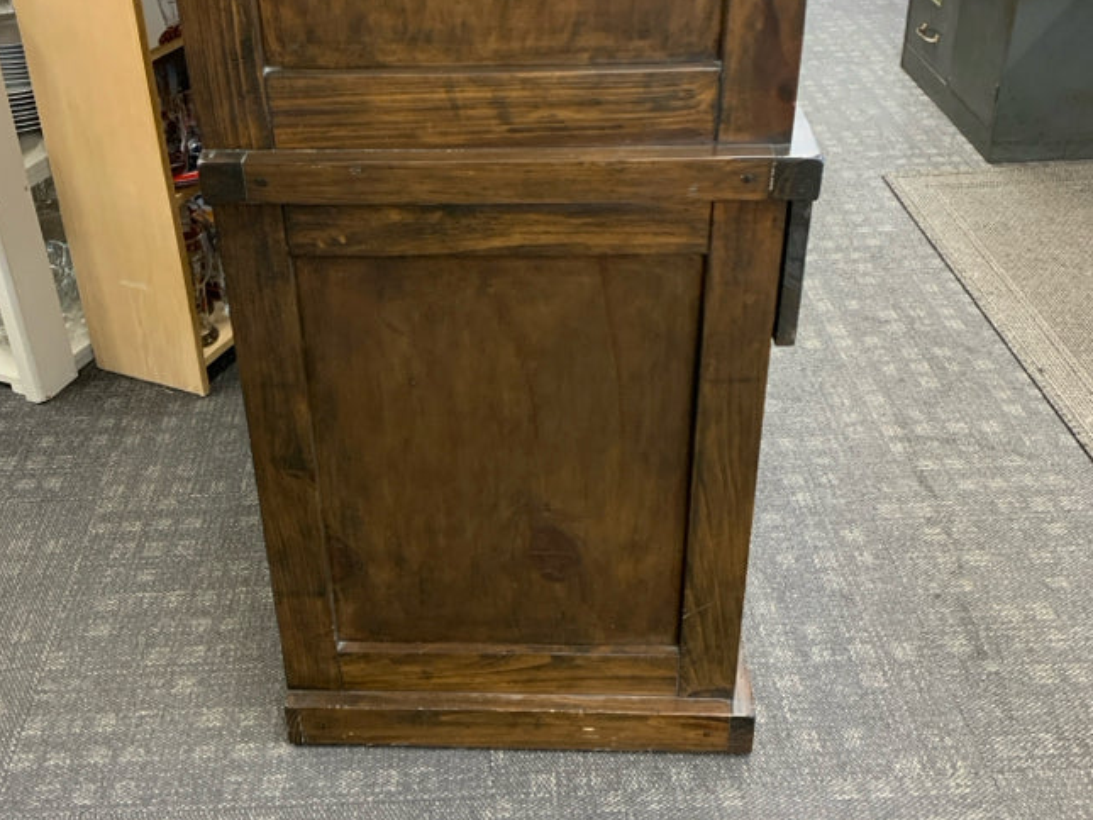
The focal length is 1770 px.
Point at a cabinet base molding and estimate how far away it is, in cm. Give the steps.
Location: (526, 722)
Edge pixels: (285, 715), (753, 725)
Size in pixels = sqrt((753 - 285)**2 + (725 - 715)**2) = 468 px
Actual size ~ 61.3 cm
Depth = focal length * actual size / size in pixels = 1770 * 61.3 / 468 = 231.8 cm
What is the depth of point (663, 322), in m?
2.076
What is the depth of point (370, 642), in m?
2.326
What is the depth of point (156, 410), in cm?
299.7
